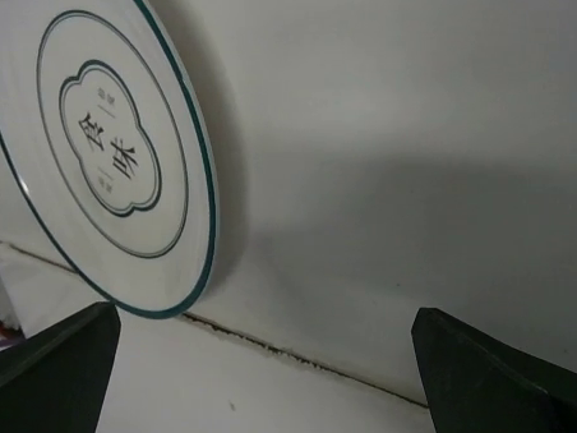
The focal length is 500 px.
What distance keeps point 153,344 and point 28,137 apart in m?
0.14

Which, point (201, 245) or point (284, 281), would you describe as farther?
point (201, 245)

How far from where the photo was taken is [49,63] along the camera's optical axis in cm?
24.5

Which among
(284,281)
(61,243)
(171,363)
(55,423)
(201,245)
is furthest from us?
(61,243)

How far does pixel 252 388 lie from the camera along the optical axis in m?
0.23

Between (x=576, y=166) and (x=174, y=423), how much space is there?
10.78 inches

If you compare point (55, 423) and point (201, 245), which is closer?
point (55, 423)

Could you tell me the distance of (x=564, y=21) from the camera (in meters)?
0.11

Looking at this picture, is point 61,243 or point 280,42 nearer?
point 280,42

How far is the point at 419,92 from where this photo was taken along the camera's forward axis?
132 mm

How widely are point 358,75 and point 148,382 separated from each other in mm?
242

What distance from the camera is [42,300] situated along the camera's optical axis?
14.97 inches

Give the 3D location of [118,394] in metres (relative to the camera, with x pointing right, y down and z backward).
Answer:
(-0.123, 0.128, -0.350)

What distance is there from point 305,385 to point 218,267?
62 millimetres

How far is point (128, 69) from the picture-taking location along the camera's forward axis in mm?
204

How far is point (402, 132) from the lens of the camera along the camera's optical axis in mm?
139

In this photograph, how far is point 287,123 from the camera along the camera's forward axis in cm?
16.3

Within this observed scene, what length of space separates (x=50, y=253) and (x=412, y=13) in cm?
30.1

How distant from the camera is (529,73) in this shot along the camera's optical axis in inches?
4.47

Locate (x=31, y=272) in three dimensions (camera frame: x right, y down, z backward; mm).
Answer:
(-195, 43, -371)

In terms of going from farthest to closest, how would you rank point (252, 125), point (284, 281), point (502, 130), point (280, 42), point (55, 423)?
point (284, 281), point (252, 125), point (280, 42), point (502, 130), point (55, 423)

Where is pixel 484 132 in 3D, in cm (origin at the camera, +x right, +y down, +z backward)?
(4.8, -2.0, -12.5)

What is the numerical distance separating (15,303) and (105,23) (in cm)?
32.4
